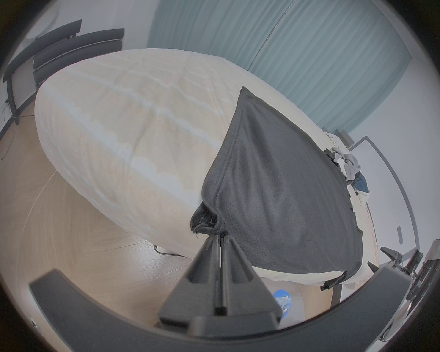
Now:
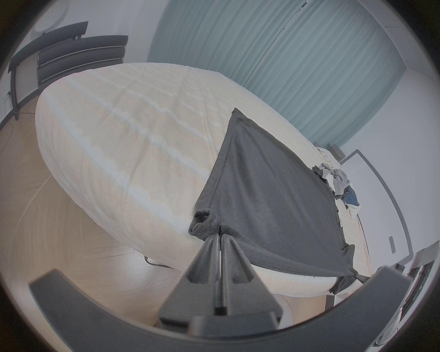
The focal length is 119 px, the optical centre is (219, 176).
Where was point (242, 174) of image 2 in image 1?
[259, 148]
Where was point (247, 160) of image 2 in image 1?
[262, 135]
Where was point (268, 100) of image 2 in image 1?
[274, 85]
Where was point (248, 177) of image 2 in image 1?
[265, 151]
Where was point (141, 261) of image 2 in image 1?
[150, 251]
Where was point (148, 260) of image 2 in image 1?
[158, 249]
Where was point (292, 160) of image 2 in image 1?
[305, 141]
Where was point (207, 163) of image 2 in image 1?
[220, 135]
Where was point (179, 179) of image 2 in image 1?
[190, 149]
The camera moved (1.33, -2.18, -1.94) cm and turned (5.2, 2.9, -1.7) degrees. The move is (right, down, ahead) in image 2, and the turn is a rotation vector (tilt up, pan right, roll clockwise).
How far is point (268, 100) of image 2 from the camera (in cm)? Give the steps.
Same point in image 1: (274, 85)
Lens distortion: too large to triangulate
Estimated depth ≈ 134.2 cm
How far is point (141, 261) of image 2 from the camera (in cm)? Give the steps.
Same point in image 1: (150, 251)
Lens distortion: too large to triangulate
Estimated depth ≈ 34.1 cm
